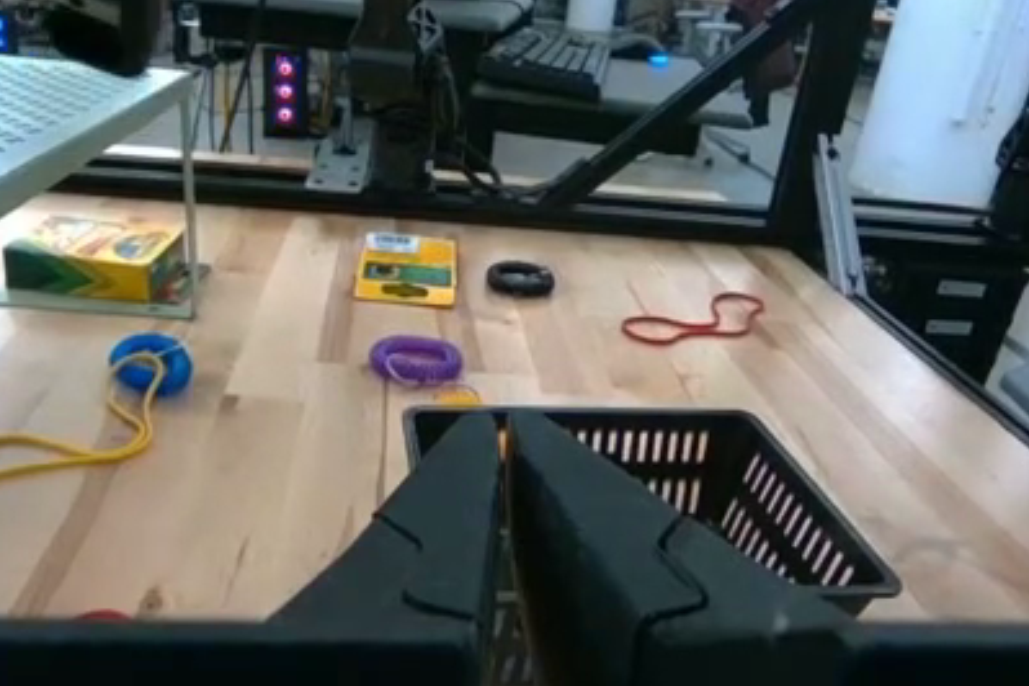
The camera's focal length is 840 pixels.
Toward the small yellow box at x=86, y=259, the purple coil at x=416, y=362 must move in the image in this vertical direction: up.
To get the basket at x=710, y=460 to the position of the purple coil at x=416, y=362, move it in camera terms 5 inches to the left, 1 inch up and 5 inches forward.
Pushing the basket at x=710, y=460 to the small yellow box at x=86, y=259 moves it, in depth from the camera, farther
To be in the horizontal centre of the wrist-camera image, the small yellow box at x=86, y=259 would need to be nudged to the right.
